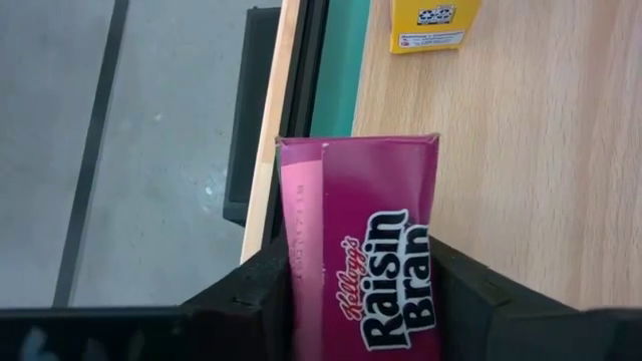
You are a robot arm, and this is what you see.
Give me the range from the camera to pixel (552, 196). I need it in millimeters. No need to be exact. Leave out the unit.
Answer:
179
Judging from the image, how far is pixel (552, 196) from pixel (52, 151), in millimeters? No need to be exact. Leave out the unit.
Answer:
1723
what depth is pixel (316, 27) at
I need it in millimeters. No need to be exact. Leave out the unit.
Answer:
252
dist pixel (77, 206) to pixel (390, 144), in millimeters? No need to be exact. Leave out the unit.
Answer:
1567
Distance of pixel (256, 80) from camera < 800 millimetres?
Answer:
yes
please estimate depth for pixel (52, 151)
I need it in millimeters. No need to be exact. Leave out the unit.
Answer:
1344
nearer the camera? pixel (390, 144) or pixel (597, 342)
Answer:
pixel (597, 342)
From this vantage point, how far off is pixel (77, 206), in millimeters? No need to be exact. Leave out the unit.
Answer:
1279
